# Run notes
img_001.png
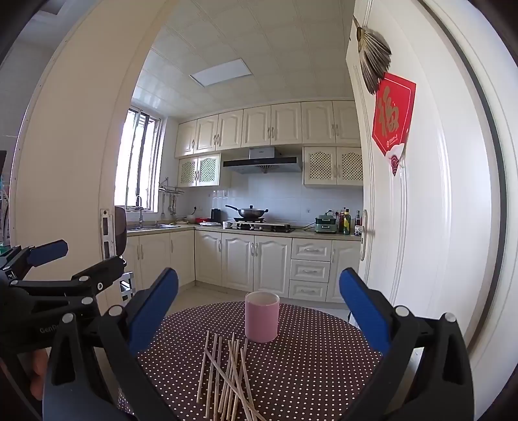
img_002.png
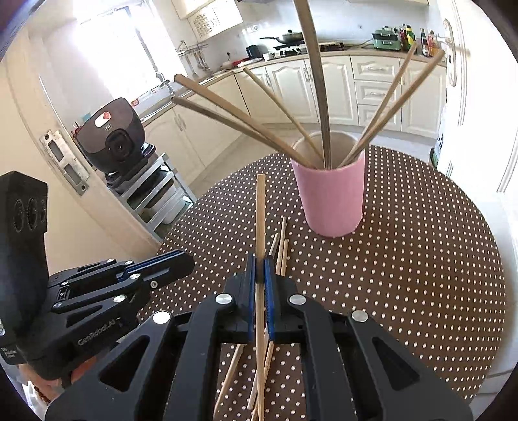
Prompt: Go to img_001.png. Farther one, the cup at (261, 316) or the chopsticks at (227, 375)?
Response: cup

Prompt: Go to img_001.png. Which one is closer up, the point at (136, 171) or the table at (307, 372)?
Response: table at (307, 372)

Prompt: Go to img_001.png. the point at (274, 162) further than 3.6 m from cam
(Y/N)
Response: N.

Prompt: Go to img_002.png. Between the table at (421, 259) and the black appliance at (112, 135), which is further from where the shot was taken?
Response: black appliance

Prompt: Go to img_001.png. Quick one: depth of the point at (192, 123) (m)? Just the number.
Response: 2.59

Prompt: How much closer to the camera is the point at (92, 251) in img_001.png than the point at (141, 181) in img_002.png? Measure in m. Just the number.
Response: 0.41

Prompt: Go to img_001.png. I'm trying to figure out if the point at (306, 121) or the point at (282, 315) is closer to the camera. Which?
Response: point at (282, 315)

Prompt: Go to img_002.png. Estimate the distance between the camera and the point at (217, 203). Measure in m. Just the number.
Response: 0.36

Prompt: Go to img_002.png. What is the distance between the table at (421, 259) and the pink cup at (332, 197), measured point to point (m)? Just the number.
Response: 0.14

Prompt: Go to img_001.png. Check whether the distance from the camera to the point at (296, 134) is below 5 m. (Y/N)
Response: Y.

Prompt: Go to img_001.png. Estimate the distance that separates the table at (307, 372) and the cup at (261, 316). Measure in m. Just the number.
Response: 0.16

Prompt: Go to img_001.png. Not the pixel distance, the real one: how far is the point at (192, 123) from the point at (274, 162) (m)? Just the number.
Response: 1.43

